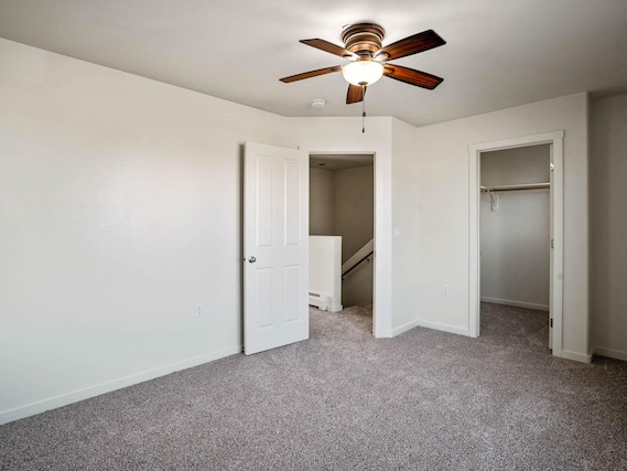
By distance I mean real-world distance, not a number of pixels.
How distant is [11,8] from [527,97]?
12.6 ft

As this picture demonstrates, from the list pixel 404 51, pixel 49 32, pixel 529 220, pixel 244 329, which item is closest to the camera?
pixel 404 51

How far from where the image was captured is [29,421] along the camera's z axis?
7.61 ft

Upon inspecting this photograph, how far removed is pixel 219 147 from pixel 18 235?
1652mm

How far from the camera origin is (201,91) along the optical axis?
10.4 feet

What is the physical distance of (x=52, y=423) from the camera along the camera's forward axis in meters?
2.30

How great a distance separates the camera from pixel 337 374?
2956 millimetres

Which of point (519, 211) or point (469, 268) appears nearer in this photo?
point (469, 268)

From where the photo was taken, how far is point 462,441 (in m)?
2.02

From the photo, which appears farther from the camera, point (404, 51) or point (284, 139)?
point (284, 139)

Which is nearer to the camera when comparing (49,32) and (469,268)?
(49,32)

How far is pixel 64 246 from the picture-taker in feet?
8.32

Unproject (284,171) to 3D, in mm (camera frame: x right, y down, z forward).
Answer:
(-287, -653, 3675)

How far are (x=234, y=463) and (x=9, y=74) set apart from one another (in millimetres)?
2725

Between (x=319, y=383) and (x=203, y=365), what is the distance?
1.09 m

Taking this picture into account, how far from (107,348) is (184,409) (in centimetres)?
81

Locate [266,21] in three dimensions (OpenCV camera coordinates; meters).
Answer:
(-0.27, -1.23, 2.08)

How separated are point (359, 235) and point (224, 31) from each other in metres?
4.90

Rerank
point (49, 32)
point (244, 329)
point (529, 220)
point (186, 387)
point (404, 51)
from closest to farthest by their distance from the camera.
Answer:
1. point (404, 51)
2. point (49, 32)
3. point (186, 387)
4. point (244, 329)
5. point (529, 220)

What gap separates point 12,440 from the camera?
212cm

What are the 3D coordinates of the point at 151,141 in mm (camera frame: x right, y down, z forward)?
(-1301, -755, 2926)

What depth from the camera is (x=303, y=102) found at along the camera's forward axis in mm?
3401

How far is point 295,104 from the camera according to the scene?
3.47 metres
